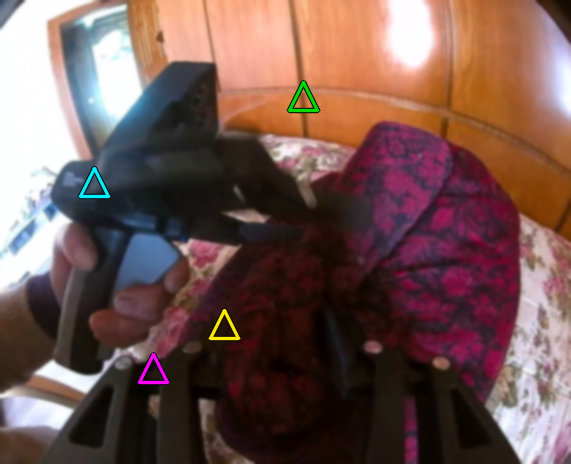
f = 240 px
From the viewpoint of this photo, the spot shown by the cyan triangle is sixty-seven millimetres away.
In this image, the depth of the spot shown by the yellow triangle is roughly ninety-four millimetres.
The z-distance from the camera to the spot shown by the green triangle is five hundred ninety-nine millimetres.
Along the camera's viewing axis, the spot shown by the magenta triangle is sixty-nine millimetres out.
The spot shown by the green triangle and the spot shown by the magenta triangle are six hundred ninety-nine millimetres apart.
